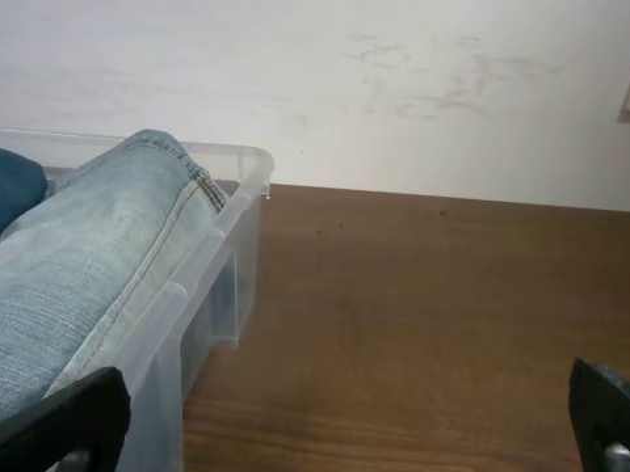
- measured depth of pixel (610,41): 49 cm
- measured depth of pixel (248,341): 35 cm
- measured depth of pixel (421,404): 30 cm
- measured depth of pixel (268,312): 38 cm
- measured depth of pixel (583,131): 55 cm
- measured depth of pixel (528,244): 50 cm
